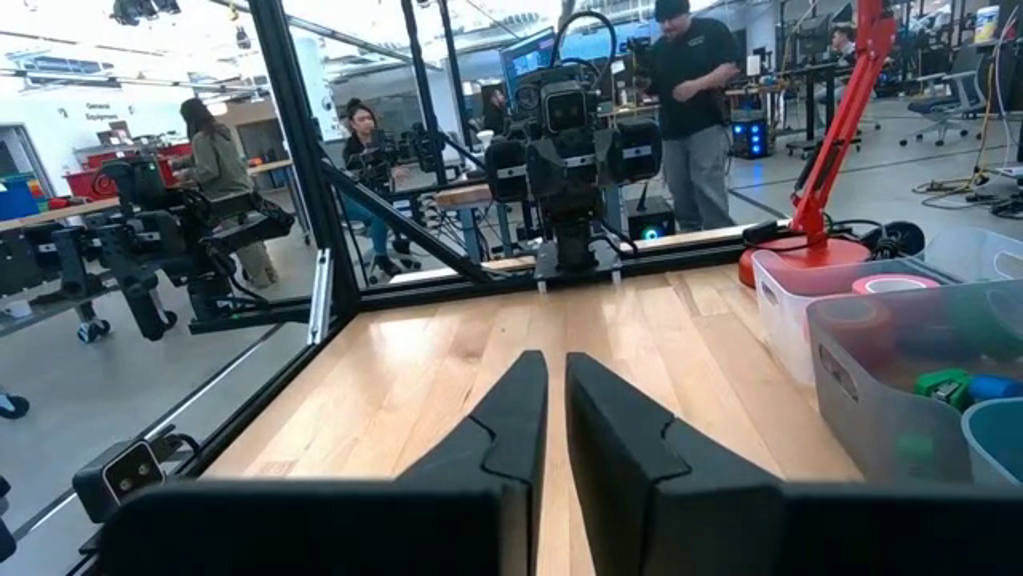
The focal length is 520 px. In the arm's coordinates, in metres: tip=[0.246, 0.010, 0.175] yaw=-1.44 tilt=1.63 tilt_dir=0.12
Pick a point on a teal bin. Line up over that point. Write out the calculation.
Teal bin: at (993, 421)
Going straight down, the gripper lands: below the image
Error right in the image ~ 0.202 m
Error up in the image ~ 0.120 m
Image right, in the arm's axes = (cos(yaw), sin(yaw)) = (cos(-1.44), sin(-1.44)) = (0.130, -0.991)
Image up, in the arm's axes = (-sin(yaw), cos(yaw)) = (0.991, 0.130)
Move = error right * image right + error up * image up = 0.202 * (0.130, -0.991) + 0.120 * (0.991, 0.130) = (0.145, -0.185) m
New position = tip + move = (0.246, 0.010) + (0.145, -0.185) = (0.391, -0.175) m
Length of the move = sqrt(0.145**2 + (-0.185)**2) = 0.235 m
Already lined up (within 0.02 m)? 0.235 >= 0.02, so no
